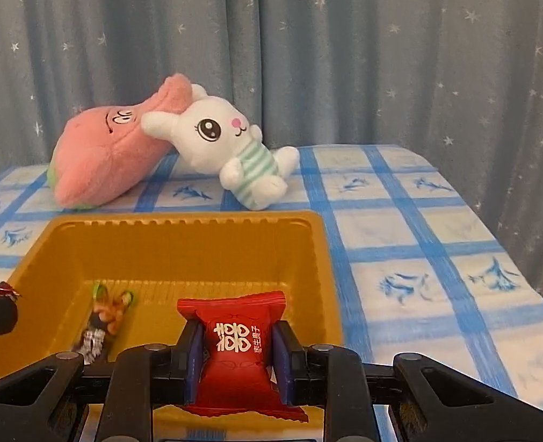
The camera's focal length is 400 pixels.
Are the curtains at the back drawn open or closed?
The curtains are closed across the background.
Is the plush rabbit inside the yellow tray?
No, it's outside, behind the tray.
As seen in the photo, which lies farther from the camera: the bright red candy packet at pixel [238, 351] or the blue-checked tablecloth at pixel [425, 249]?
blue-checked tablecloth
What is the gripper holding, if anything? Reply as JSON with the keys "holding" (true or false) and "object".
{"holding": true, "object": "red packet"}
